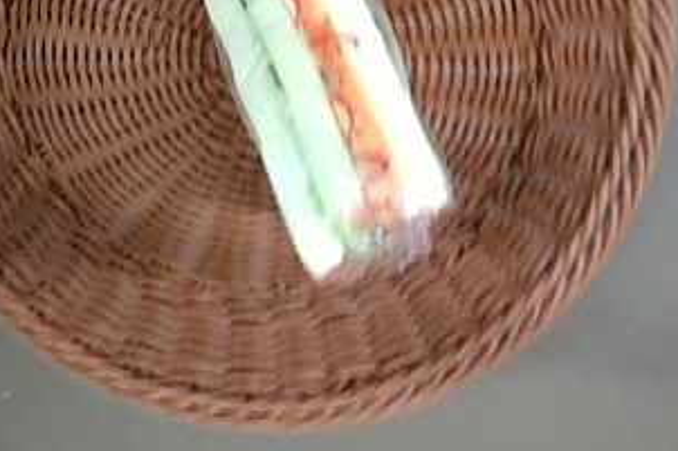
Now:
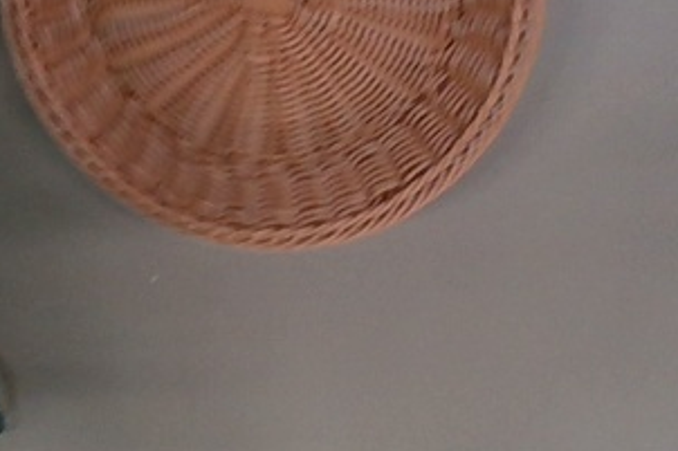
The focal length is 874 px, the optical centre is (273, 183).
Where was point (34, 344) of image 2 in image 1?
out of view
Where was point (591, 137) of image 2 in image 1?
[630, 358]
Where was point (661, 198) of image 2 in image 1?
out of view
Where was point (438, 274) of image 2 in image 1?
out of view
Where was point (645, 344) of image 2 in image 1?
out of view
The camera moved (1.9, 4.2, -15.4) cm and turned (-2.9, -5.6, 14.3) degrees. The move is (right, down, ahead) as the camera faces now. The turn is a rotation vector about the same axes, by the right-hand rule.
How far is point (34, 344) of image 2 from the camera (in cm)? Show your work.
Same point in image 1: out of view, so can't triangulate
Depth by eye ≈ 62.5 cm
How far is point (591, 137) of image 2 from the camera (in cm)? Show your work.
Same point in image 1: (630, 358)
Lens distortion: small
Without the rotation = (630, 358) rotated by (2.9, 5.6, -14.3) degrees = (759, 212)
Shift in x = 759 − 591 = 168 px
Pixels from centre = 759 − 273 = 486 px
Depth = (focal length × move right − pixels from centre × move ahead) ÷ shift = (874 × 1.9 − 486 × (-15.4)) ÷ 168 = (1660.6 − (-7484.4)) ÷ 168 = 9145 ÷ 168 = 54.4 cm
